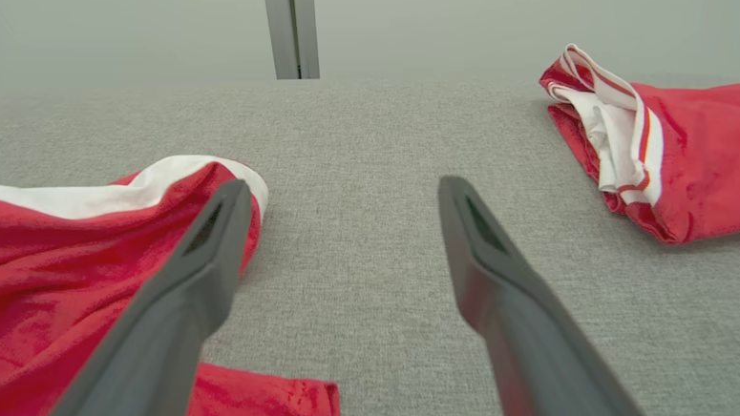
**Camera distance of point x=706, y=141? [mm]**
285

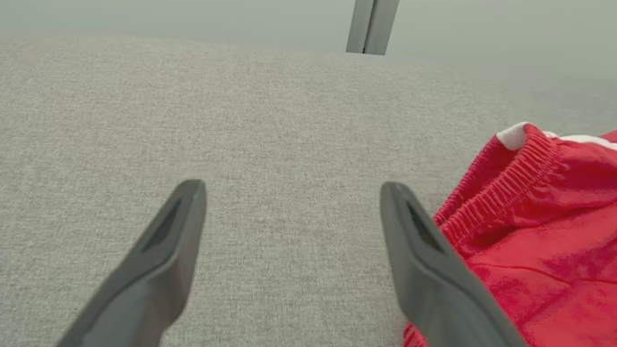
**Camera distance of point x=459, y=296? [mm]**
76

